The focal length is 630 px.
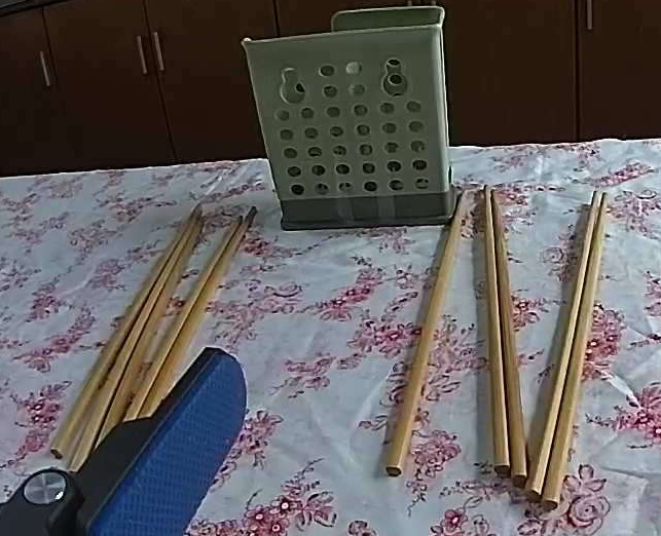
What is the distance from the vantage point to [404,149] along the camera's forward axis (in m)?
0.421

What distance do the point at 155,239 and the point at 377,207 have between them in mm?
183

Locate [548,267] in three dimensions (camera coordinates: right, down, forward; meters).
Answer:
(0.134, 0.001, 0.377)

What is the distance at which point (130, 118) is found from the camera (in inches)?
70.06

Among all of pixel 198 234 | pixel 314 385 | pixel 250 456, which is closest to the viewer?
pixel 250 456

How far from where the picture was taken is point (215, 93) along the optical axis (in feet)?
5.513

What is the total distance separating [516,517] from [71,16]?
183.1cm

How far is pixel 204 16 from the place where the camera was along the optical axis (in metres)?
1.566

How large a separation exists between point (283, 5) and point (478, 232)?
4.161ft

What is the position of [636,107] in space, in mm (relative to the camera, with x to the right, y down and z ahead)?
(776, -407, 1449)

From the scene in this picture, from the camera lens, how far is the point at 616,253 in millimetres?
378

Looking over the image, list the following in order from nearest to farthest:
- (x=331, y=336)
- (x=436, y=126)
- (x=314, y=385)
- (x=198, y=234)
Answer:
(x=314, y=385), (x=331, y=336), (x=436, y=126), (x=198, y=234)

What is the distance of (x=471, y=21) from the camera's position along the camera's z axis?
1.427 metres

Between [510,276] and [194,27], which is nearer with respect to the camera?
[510,276]

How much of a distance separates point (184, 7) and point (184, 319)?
1.401m

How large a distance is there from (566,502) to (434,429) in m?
0.072

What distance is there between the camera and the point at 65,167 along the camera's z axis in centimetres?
193.7

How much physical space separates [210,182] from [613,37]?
1.221 metres

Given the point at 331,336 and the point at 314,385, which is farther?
the point at 331,336

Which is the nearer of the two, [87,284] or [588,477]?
[588,477]

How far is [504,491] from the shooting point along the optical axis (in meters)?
0.249

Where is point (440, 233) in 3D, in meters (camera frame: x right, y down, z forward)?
(0.076, -0.024, 0.434)

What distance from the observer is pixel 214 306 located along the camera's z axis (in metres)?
0.405
